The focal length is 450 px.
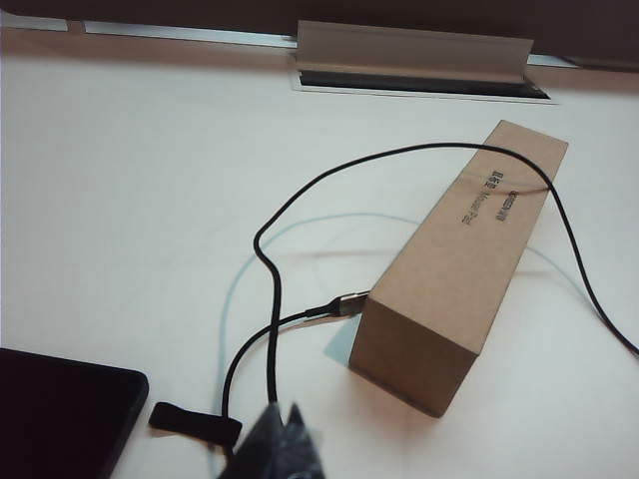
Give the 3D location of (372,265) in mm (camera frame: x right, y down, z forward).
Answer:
(37, 21, 370)

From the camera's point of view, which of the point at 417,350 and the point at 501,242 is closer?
the point at 417,350

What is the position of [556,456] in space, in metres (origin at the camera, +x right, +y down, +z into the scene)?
(0.133, 0.126, 0.266)

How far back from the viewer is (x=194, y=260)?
35.2 centimetres

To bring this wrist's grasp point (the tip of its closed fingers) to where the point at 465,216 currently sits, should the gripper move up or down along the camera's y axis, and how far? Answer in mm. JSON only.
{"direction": "up", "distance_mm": 55}

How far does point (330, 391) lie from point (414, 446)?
5.7 centimetres

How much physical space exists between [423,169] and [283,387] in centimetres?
30.3

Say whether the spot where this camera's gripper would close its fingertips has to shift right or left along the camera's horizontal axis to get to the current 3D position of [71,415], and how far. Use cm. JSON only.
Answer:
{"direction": "left", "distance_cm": 12.7}

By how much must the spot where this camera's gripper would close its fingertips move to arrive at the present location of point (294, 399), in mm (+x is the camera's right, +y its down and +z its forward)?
(-11, 58, 179)

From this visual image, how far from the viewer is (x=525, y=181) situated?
0.367 m

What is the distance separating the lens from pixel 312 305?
0.332m

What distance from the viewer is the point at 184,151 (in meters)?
0.468

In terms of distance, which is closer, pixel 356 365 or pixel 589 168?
pixel 356 365

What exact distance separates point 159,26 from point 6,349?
56.6 cm

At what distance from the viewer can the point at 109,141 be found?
46.7 cm

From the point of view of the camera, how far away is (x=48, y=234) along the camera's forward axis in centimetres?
35.7

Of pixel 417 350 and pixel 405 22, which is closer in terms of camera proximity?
pixel 417 350

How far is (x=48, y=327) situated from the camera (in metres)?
0.294

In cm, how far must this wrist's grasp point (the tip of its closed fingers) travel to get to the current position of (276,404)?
16.3

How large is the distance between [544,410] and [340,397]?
12.9 cm

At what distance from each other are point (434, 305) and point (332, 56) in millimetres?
540

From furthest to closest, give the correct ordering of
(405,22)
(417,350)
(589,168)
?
1. (405,22)
2. (589,168)
3. (417,350)

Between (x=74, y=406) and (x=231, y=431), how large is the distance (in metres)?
0.085

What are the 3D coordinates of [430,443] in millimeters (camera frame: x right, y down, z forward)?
(59, 117, 263)

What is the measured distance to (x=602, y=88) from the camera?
748 millimetres

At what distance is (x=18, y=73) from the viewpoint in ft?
1.832

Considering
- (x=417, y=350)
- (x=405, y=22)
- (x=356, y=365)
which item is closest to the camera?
(x=417, y=350)
